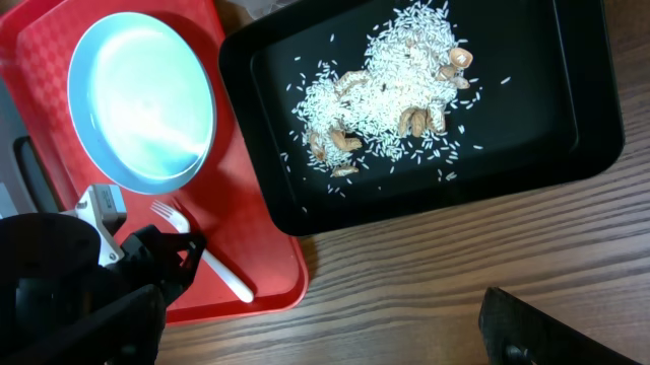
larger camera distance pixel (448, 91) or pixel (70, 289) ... pixel (448, 91)
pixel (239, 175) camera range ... 35 cm
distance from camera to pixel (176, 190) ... 38 cm
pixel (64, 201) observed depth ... 42 cm
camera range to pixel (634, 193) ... 25 cm
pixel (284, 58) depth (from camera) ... 30 cm
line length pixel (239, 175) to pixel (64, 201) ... 26 cm
